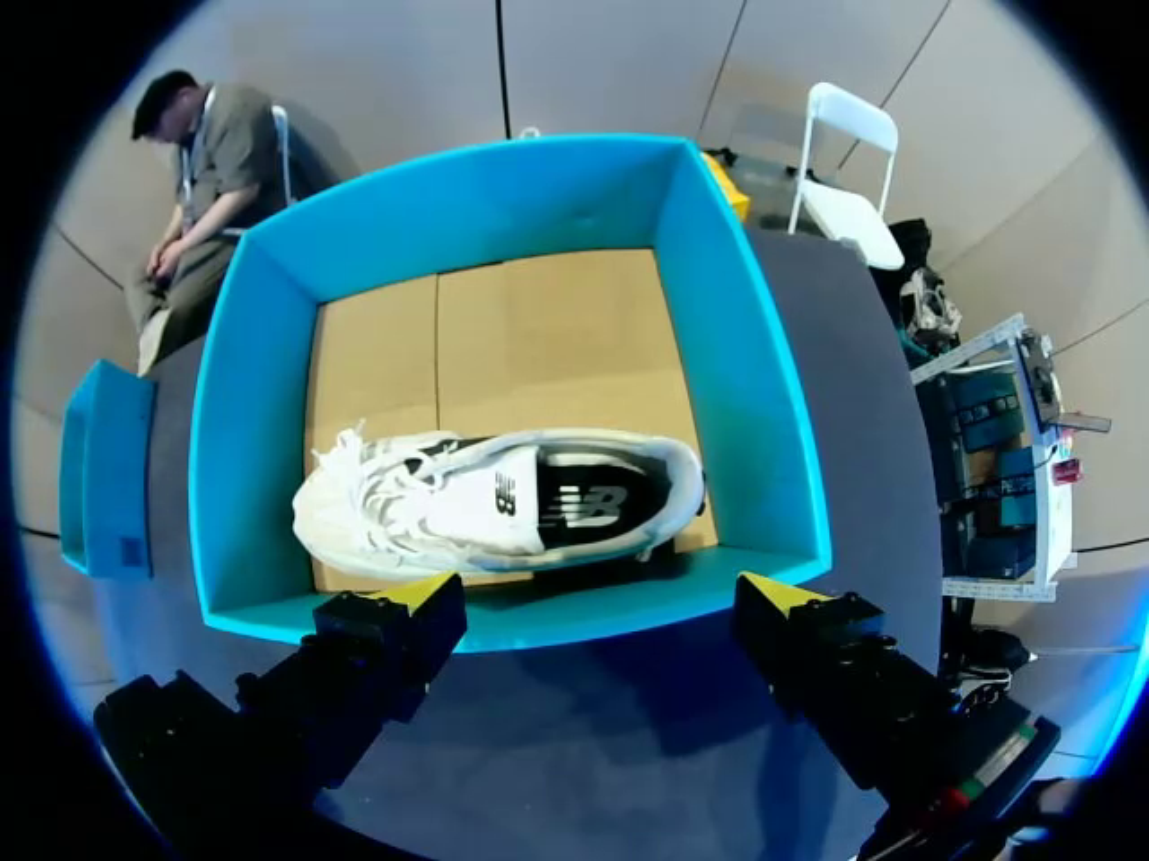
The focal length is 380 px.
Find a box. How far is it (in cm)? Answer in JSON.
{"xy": [489, 205], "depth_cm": 24.8}
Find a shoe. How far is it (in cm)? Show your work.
Location: (532, 501)
Edges: (498, 436), (498, 571)
Size in pixels = 571 - 436 = 135 px
Actual size ≈ 6.8 cm
Depth = focal length × actual size / size in pixels = 380 × 6.8 / 135 = 19.1 cm
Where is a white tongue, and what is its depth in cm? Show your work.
Location: (485, 506)
Edges: (480, 463), (485, 549)
Size in pixels = √((485 - 480)² + (549 - 463)²) = 86 px
Actual size ≈ 4.4 cm
Depth = focal length × actual size / size in pixels = 380 × 4.4 / 86 = 19.4 cm
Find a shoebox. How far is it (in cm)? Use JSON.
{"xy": [552, 241], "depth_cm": 30.8}
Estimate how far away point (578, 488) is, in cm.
24.6
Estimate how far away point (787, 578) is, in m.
0.155
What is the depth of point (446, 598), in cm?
9.5
